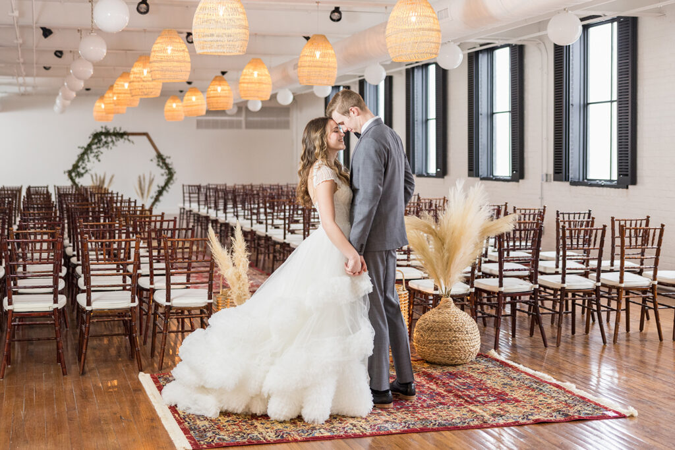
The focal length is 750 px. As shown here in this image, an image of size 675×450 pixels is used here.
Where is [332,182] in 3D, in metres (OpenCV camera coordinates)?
(-0.03, -0.23, 4.02)

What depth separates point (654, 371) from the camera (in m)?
4.94

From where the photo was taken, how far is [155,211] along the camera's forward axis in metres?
21.4

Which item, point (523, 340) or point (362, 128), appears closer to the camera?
point (362, 128)

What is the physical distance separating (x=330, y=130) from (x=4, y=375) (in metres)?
2.70

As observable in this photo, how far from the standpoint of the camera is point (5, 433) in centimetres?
380

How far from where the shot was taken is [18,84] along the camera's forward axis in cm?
1664

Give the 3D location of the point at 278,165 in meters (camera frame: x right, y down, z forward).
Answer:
(-1.76, -1.77, 22.48)

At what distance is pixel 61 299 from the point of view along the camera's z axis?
16.5 ft

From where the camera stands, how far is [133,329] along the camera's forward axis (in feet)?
16.8

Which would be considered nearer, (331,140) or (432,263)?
(331,140)

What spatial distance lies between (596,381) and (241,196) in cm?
896

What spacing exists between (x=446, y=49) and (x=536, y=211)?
2460 millimetres

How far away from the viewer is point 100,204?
10000 mm

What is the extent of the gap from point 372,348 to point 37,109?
18899mm

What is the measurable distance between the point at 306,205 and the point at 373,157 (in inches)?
20.8

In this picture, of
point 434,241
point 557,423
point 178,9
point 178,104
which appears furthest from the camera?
point 178,104

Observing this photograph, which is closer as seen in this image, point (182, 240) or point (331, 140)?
point (331, 140)

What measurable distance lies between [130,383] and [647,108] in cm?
647

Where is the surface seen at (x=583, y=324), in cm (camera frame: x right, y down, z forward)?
(209, 85, 640)

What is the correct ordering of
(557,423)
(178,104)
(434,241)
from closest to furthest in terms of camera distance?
(557,423) < (434,241) < (178,104)

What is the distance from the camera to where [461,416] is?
402 cm

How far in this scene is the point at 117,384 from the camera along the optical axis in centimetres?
469
